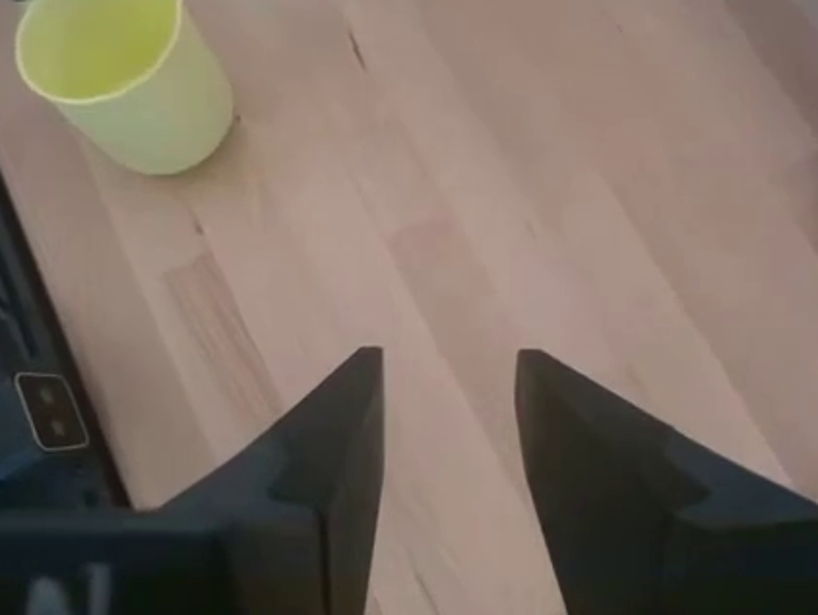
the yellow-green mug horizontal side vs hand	left
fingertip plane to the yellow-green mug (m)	0.280
